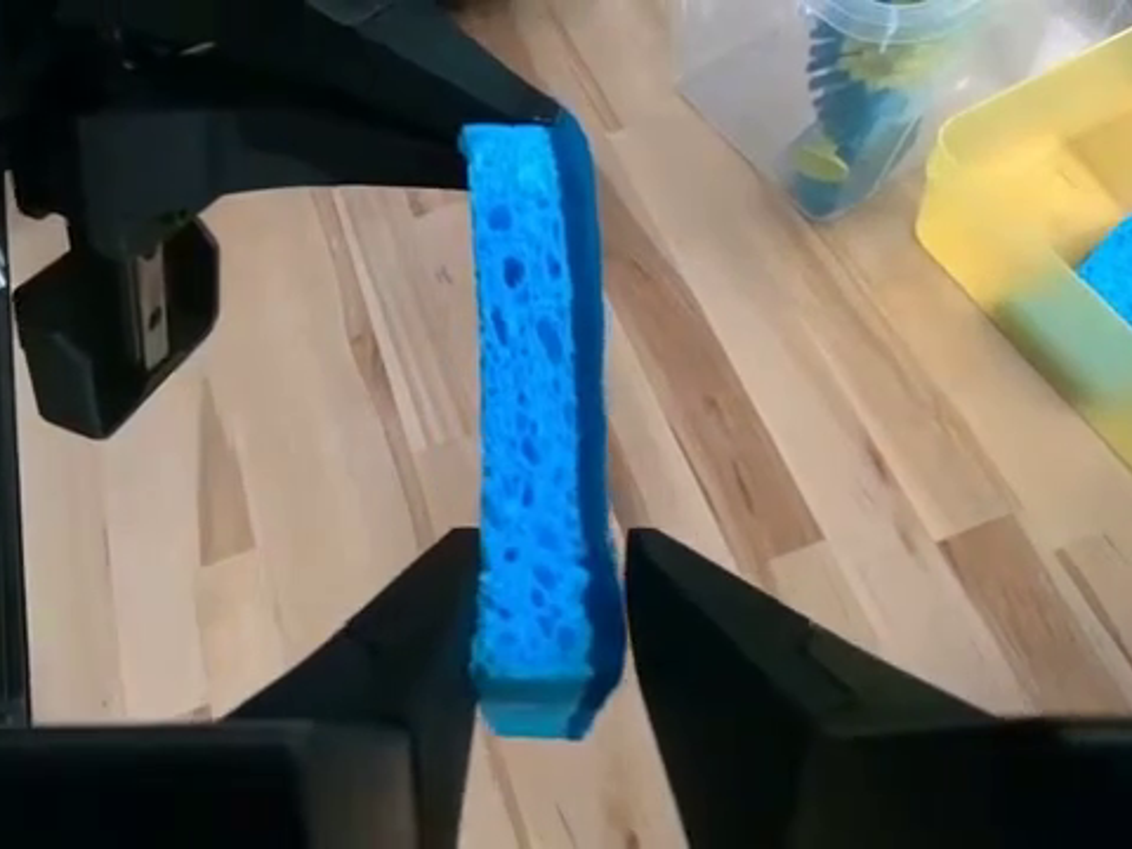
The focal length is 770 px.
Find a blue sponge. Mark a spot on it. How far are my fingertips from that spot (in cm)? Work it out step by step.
Where the fingertips would meet: pixel (566, 555), depth ≈ 10.9 cm
Blue sponge: pixel (548, 649), depth ≈ 9.0 cm
Ahead = object depth - fingertip depth = 9.0 - 10.9 = -1.9 cm
Right of the fingertips ≈ -0.4 cm
Down from the fingertips ≈ 0.8 cm
Straight-line distance = √(ahead² + right² + down²) = √((-1.9)² + (-0.4)² + 0.8²) = 2.1 cm
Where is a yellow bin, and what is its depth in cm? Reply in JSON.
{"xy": [1097, 142], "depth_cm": 41.7}
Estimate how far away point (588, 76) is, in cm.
50.3
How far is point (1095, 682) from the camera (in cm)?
31.8
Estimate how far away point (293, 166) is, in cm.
13.8
